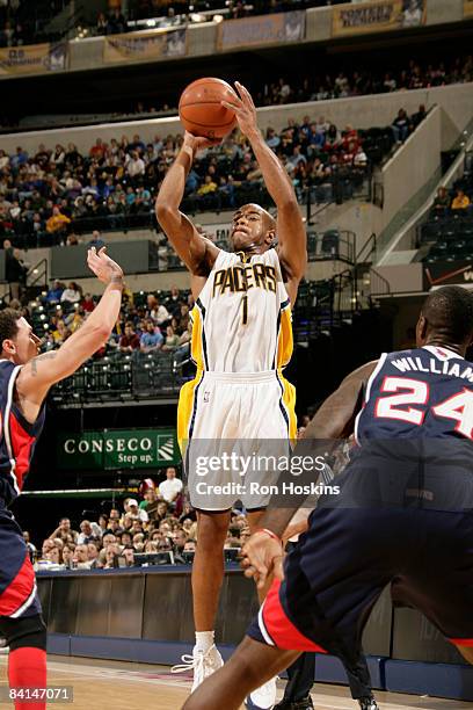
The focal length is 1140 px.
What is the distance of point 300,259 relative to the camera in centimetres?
589

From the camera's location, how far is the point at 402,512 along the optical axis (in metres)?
3.34

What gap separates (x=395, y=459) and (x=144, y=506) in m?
11.9

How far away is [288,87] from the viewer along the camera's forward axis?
1118 inches

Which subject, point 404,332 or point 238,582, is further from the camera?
point 404,332

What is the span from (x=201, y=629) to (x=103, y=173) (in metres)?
23.1

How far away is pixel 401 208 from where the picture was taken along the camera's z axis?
2344 cm

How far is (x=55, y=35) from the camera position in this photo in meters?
31.5

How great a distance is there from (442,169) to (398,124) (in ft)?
4.54

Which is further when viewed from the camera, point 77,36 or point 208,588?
point 77,36

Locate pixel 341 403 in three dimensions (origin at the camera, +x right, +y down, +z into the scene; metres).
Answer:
(0.34, 0.15, 3.63)

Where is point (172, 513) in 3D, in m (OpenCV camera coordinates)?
(-0.81, 2.00, 14.40)

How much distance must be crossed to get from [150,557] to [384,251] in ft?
40.2

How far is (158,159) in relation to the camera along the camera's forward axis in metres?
26.9

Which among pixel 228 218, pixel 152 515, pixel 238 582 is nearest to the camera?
pixel 238 582

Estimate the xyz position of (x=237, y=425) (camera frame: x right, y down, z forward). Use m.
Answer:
(0.00, 0.34, 5.57)

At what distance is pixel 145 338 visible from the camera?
20.1 m

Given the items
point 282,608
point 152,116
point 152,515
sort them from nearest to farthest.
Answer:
point 282,608 < point 152,515 < point 152,116

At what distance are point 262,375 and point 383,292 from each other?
1616 cm

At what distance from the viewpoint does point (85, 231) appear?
84.5 ft

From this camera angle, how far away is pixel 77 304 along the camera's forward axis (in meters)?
22.4

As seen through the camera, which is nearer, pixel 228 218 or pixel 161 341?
pixel 161 341

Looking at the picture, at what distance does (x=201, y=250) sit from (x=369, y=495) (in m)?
2.75
